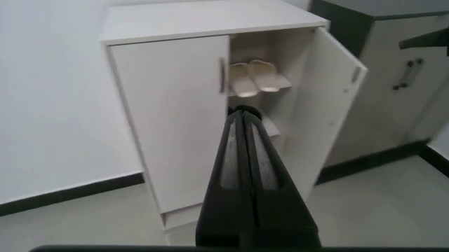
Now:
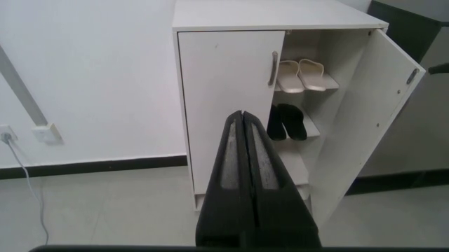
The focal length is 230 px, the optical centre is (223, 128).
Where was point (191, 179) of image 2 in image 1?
[152, 198]
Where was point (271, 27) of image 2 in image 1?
[212, 32]
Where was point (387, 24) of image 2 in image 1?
[328, 21]
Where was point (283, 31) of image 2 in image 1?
[226, 36]
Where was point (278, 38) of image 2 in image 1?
[222, 43]
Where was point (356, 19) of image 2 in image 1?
[298, 18]
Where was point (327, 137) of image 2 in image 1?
[287, 135]
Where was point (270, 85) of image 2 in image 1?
[222, 92]
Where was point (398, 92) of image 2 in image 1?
[345, 90]
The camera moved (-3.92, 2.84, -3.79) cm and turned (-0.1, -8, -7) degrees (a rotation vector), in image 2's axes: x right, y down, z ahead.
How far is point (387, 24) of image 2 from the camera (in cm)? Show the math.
Match in image 1: (328, 21)
Lens distortion: small
Without the rotation = (328, 21) rotated by (0.1, 8, 7) degrees = (384, 28)
Shift in y = 28 - 24 = 4 px, too small to triangulate
Depth by eye: about 57.4 cm
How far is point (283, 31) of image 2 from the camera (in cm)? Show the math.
Match in image 1: (226, 36)
Lens distortion: small
Without the rotation = (226, 36) rotated by (0.1, 8, 7) degrees = (270, 37)
Shift in x = 270 - 283 = -13 px
Pixels from centre = 270 - 223 = 47 px
Depth = (focal length * move right - pixels from centre * move ahead) / shift = (230 * (-3.92) - 47 * (-3.79)) / (-13) = (-901.6 - (-178.13)) / (-13) = -723.47 / (-13) = 55.7 cm
